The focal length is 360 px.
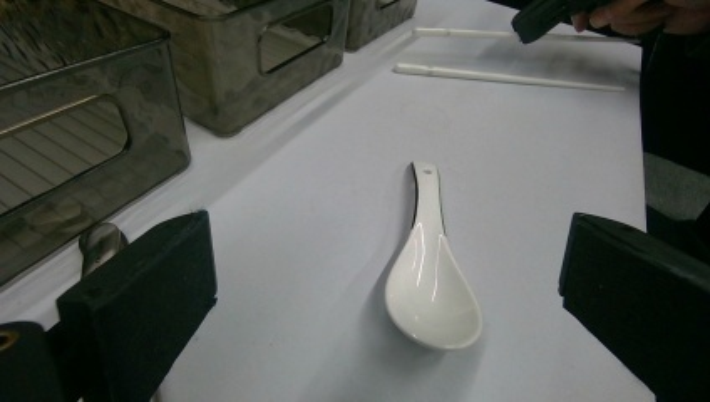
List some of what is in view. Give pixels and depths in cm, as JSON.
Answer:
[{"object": "spoon", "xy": [431, 285], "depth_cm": 18.0}]

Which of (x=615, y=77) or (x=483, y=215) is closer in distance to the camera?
(x=483, y=215)

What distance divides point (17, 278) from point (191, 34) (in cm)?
14.2

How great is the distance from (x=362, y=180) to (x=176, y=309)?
0.17 m

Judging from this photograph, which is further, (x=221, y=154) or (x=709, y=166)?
(x=709, y=166)

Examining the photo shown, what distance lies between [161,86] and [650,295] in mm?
197

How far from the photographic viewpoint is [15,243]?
149mm

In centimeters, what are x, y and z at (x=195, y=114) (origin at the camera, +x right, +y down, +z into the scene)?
(-10.4, -5.7, 23.6)

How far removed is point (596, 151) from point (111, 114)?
14.23 inches

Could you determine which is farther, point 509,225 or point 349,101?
point 349,101

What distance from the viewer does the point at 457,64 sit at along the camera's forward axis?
366 millimetres

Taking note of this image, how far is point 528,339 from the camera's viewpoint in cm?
17.3

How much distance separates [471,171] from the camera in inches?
10.00

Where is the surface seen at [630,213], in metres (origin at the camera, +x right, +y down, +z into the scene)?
(0.189, 0.008, 0.248)

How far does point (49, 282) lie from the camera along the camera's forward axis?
0.16 metres

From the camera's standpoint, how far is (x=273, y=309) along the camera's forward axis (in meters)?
0.17

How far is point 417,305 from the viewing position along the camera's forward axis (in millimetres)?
171

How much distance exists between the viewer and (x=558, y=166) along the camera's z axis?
27.3 cm
